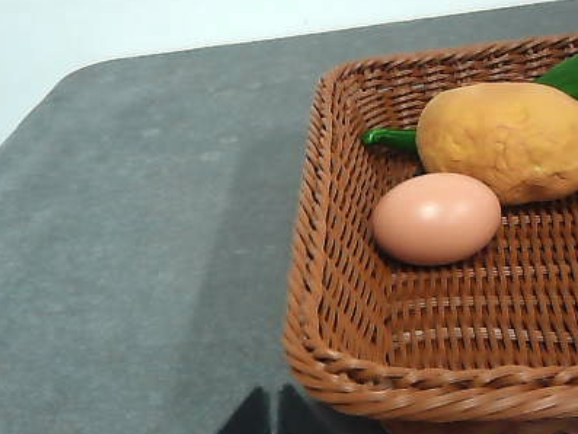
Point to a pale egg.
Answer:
(437,219)

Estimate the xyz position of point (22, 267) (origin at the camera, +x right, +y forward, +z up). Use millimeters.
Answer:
(-158, 388, -30)

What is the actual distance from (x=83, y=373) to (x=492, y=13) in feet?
1.814

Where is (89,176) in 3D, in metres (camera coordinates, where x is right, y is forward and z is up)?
(-0.146, 0.483, 0.029)

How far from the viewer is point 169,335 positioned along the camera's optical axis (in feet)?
1.046

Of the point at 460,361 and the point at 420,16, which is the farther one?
the point at 420,16

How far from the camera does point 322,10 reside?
694 mm

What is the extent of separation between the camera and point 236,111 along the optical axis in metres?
0.558

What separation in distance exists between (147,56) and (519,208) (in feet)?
1.633

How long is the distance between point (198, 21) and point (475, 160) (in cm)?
45.0

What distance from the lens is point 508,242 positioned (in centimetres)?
33.0

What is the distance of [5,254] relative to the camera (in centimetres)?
40.4

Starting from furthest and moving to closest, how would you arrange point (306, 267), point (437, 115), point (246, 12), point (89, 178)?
point (246, 12), point (89, 178), point (437, 115), point (306, 267)

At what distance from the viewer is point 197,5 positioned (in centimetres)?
69.2

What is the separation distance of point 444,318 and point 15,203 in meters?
0.316

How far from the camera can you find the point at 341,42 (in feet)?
2.214

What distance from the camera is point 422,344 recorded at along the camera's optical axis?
27.9 centimetres

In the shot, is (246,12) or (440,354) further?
(246,12)
